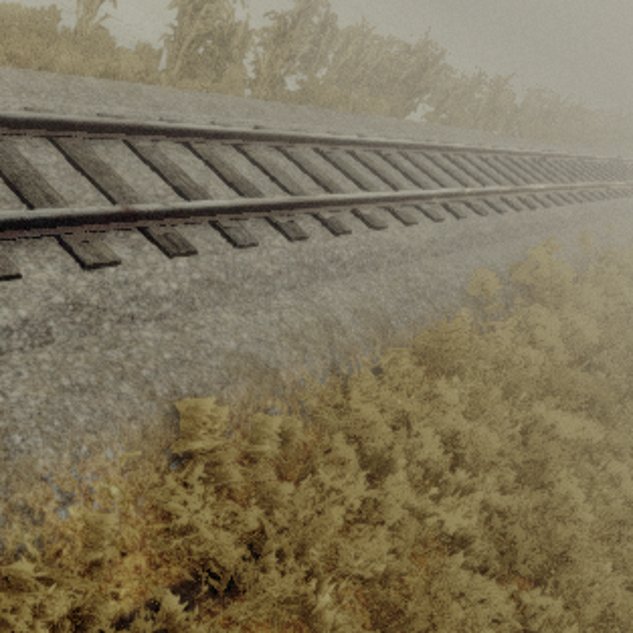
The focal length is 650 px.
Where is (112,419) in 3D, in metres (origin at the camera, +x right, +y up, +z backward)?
(-1.44, -0.73, -4.33)

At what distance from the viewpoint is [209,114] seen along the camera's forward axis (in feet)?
33.5

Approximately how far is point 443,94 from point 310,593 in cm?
1793

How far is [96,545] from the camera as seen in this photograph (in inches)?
149

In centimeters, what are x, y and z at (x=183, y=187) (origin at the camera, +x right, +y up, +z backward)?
(-151, 138, -728)

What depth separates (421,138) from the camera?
1531 cm

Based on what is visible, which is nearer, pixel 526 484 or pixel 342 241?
pixel 526 484

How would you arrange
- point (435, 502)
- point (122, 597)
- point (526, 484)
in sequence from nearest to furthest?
point (122, 597) < point (435, 502) < point (526, 484)

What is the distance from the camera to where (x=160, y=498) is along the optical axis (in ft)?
13.7

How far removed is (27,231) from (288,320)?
8.69ft

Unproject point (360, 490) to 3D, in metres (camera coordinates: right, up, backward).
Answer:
(0.34, -1.41, -5.13)

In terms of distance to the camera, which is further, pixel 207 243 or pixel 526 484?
pixel 526 484

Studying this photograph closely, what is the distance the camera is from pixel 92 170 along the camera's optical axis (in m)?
6.52

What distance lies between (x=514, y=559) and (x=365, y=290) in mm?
3558

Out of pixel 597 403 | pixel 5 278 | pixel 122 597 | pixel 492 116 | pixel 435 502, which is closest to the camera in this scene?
pixel 122 597

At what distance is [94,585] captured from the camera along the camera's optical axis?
336cm

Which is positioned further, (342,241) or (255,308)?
(342,241)

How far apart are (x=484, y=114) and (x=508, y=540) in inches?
729

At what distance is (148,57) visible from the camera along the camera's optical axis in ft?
38.0

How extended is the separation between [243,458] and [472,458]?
2799 mm

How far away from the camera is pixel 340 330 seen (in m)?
7.06
